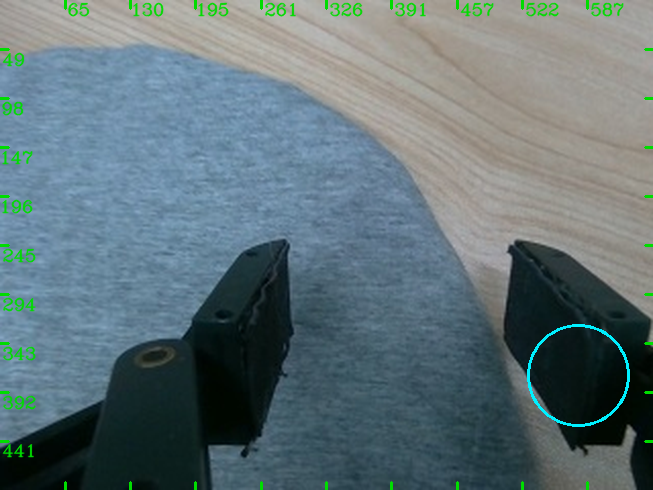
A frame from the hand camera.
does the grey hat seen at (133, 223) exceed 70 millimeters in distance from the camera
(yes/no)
Yes

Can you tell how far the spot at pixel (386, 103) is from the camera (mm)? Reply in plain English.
The distance between the lens and the spot at pixel (386, 103) is 131 millimeters.

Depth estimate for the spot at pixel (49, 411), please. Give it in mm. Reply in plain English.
The camera's distance to the spot at pixel (49, 411) comes out to 115 millimeters.

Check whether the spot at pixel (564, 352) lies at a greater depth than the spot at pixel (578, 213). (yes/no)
No

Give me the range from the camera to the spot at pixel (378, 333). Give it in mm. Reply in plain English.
The spot at pixel (378, 333) lies at roughly 109 millimeters from the camera.

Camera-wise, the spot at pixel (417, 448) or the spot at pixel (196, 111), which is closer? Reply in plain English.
Of the spot at pixel (417, 448) and the spot at pixel (196, 111), the one in front from the camera's view is the spot at pixel (417, 448).

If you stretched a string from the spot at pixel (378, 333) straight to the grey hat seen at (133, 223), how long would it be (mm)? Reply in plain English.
In the real scene, the spot at pixel (378, 333) and the grey hat seen at (133, 223) are separated by 71 millimeters, point to point.

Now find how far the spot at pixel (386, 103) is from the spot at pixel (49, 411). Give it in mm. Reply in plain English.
Going straight from the spot at pixel (49, 411) to the spot at pixel (386, 103) covers 121 millimeters.

